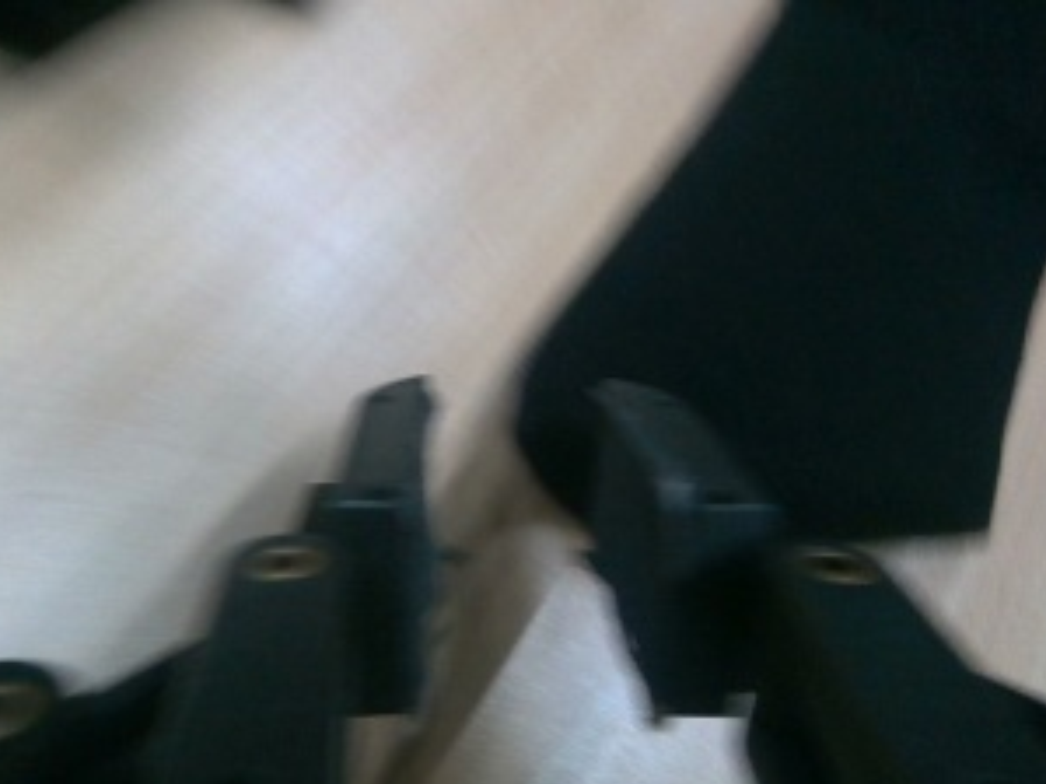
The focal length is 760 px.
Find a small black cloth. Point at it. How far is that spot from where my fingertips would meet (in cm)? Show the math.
Where the fingertips would meet: at (513, 464), depth ≈ 11.2 cm
Small black cloth: at (806, 295), depth ≈ 14.9 cm
Ahead = object depth − fingertip depth = 14.9 − 11.2 = 3.7 cm
Right of the fingertips ≈ 6.1 cm
Down from the fingertips ≈ -3.1 cm
Distance = √(ahead² + right² + down²) = √(3.7² + 6.1² + (-3.1)²) = 7.8 cm
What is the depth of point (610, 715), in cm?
11.5
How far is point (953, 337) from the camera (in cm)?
15.4
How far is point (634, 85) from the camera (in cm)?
17.0
